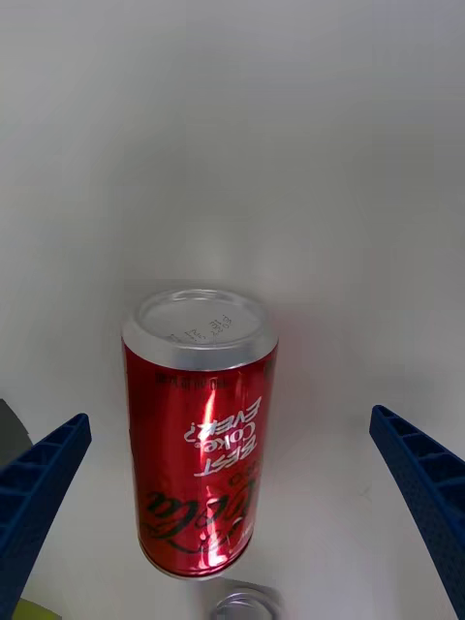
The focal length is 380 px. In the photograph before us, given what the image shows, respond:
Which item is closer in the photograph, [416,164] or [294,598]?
[416,164]

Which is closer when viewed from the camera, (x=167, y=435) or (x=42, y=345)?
(x=167, y=435)

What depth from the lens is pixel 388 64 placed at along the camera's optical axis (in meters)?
0.11

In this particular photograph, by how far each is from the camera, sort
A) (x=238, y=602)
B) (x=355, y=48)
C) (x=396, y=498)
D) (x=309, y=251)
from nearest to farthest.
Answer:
(x=355, y=48) → (x=309, y=251) → (x=396, y=498) → (x=238, y=602)

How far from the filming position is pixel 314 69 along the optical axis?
11.6 centimetres

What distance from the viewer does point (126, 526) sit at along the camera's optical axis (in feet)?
0.77

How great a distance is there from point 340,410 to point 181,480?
0.07 metres

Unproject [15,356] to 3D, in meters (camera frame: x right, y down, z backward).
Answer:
(-0.115, 0.025, -0.202)

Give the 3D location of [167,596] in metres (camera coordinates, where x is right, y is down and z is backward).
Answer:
(-0.043, 0.193, -0.254)

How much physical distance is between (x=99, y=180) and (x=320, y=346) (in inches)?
4.31

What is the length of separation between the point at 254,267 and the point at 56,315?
10.2cm

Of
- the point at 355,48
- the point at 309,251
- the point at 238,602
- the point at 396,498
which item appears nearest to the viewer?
the point at 355,48

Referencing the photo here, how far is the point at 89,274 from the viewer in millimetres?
168

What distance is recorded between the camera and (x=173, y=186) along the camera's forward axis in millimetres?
142

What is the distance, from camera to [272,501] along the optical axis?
7.59 inches

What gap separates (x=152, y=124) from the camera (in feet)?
0.44

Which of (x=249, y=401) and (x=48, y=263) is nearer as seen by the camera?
(x=249, y=401)

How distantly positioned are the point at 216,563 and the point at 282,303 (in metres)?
0.10

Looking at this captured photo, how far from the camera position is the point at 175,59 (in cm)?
12.5

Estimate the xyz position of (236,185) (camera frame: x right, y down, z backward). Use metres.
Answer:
(0.002, -0.045, -0.136)

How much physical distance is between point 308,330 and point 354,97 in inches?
3.22

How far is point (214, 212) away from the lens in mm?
142

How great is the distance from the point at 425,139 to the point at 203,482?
0.13 meters
